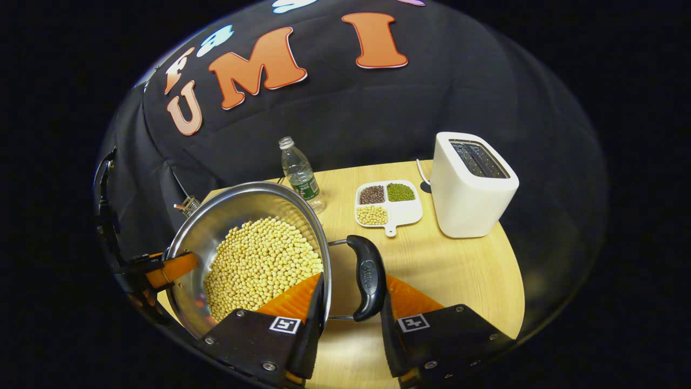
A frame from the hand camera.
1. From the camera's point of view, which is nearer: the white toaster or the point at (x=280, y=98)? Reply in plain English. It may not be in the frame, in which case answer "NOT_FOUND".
Pretty sure it's the white toaster.
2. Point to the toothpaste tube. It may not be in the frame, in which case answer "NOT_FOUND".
NOT_FOUND
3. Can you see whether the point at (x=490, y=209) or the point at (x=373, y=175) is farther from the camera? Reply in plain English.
Looks like the point at (x=373, y=175).
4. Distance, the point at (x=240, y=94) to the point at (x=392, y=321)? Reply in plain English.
That's roughly 79.1 centimeters.
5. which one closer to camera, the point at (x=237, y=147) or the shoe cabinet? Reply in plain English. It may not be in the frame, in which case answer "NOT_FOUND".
NOT_FOUND
